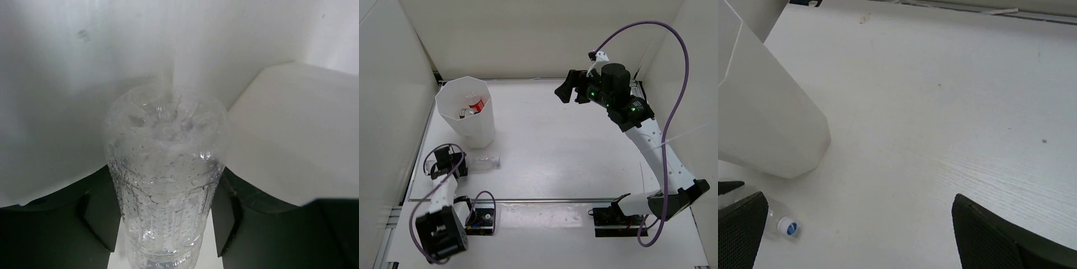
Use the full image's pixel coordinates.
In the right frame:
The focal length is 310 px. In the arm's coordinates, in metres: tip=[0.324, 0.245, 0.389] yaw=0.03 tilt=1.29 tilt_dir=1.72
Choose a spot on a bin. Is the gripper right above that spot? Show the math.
Bin: pixel (736, 112)
Going straight down, the gripper lands at: (961, 262)
Error right in the image ≈ -0.235 m
Error up in the image ≈ 0.172 m
Image right, in the arm's axes = (cos(yaw), sin(yaw)) = (cos(0.03), sin(0.03)) = (1.000, 0.030)
Image up, in the arm's axes = (-sin(yaw), cos(yaw)) = (-0.030, 1.000)
Move = error right * image right + error up * image up = -0.235 * (1.000, 0.030) + 0.172 * (-0.030, 1.000) = (-0.240, 0.165) m
Goal = tip + move = (0.324, 0.245) + (-0.240, 0.165) = (0.084, 0.410) m
Distance to move = sqrt((-0.240)^2 + 0.165^2) = 0.291 m
Lined up (within 0.02 m)? 0.291 >= 0.02, so no
